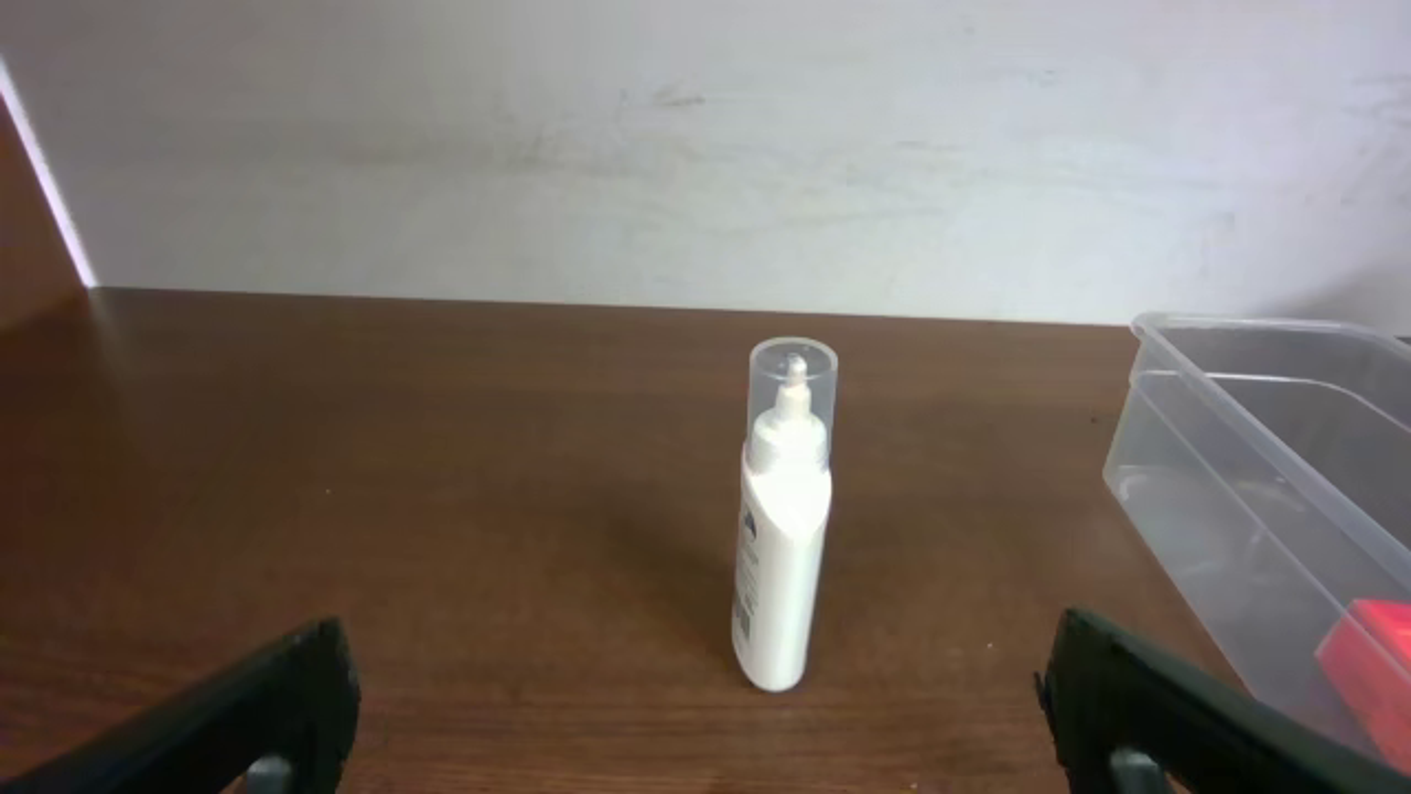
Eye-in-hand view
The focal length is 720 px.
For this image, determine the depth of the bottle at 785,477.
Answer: Approx. 24.5 cm.
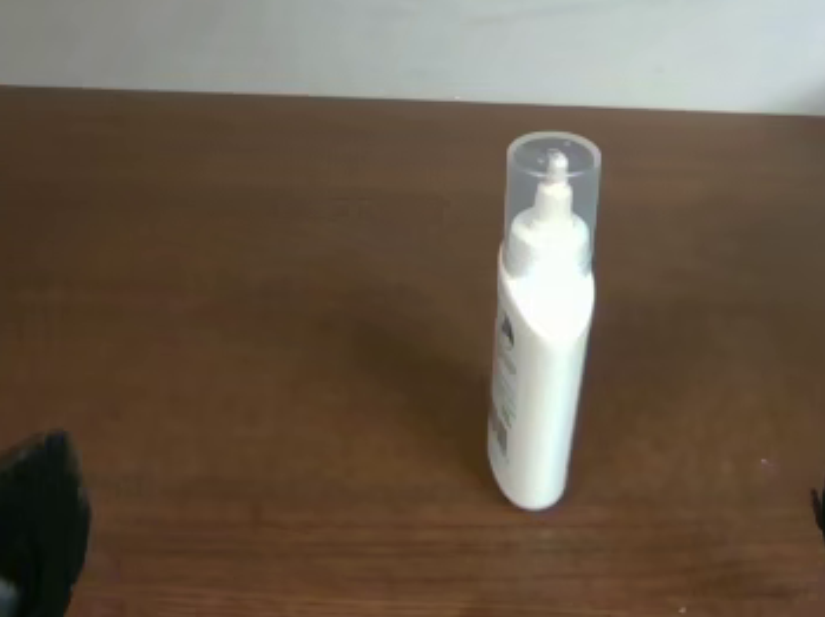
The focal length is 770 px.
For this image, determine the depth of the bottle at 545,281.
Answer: Approx. 24.5 cm.
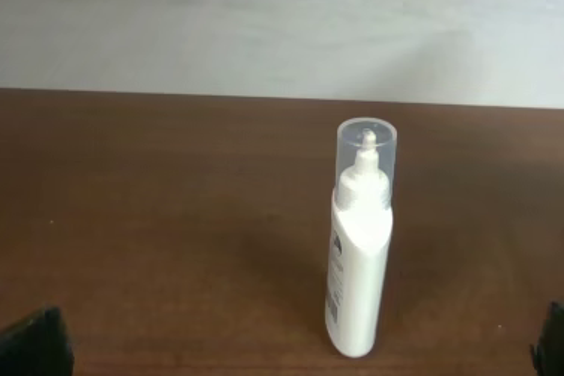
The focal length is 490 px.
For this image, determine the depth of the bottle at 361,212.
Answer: Approx. 24.5 cm.
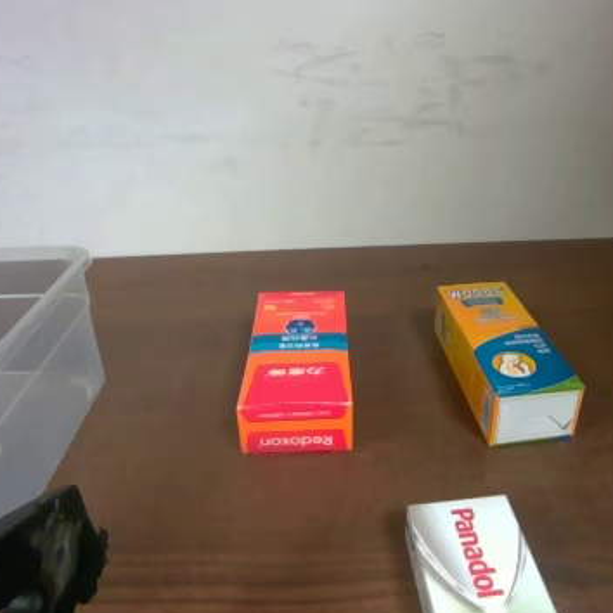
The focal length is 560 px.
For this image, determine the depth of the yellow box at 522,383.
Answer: Approx. 33.9 cm.
